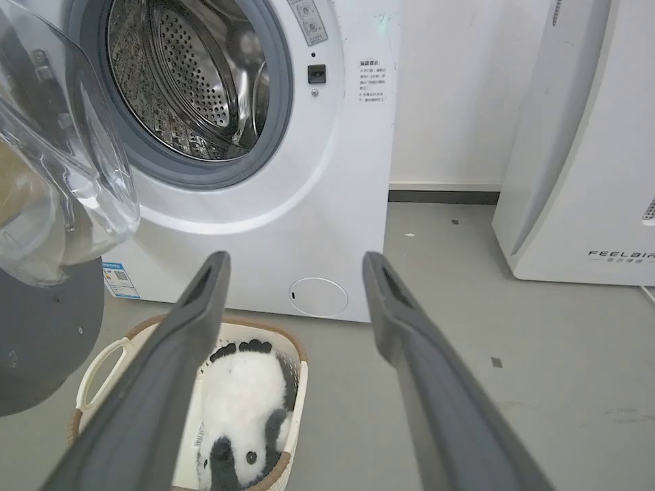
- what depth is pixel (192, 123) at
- Around 784 mm
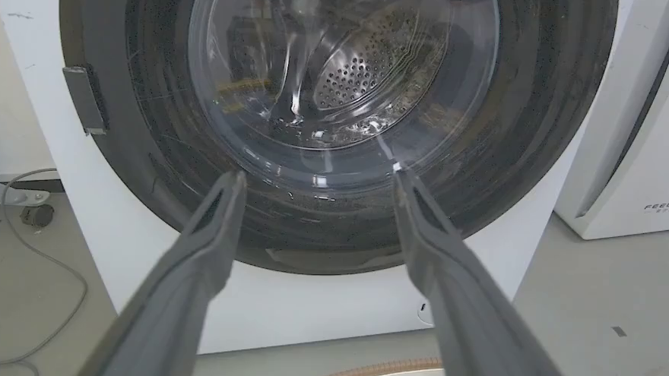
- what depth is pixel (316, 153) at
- Around 451 mm
